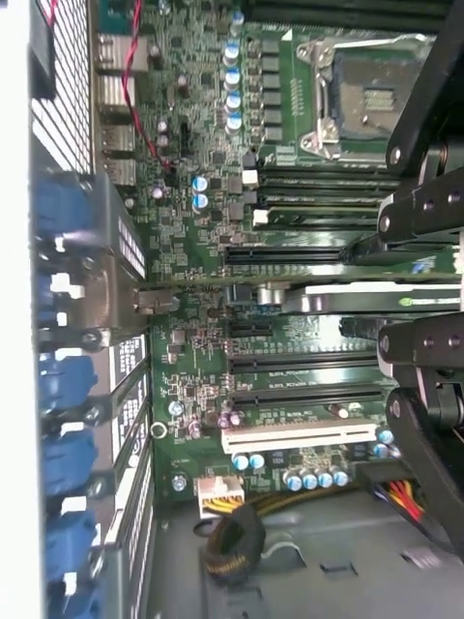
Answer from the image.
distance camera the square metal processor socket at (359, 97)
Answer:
22.8cm
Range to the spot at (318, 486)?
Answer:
21.9cm
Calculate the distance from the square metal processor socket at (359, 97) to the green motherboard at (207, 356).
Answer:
18.0cm
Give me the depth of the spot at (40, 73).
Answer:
7.7cm
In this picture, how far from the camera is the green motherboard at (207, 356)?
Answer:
21.4cm
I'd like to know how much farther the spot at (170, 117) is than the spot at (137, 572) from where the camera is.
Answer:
8.4cm
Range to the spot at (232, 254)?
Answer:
21.1cm
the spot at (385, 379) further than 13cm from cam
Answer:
yes
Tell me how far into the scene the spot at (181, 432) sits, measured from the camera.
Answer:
21.1cm
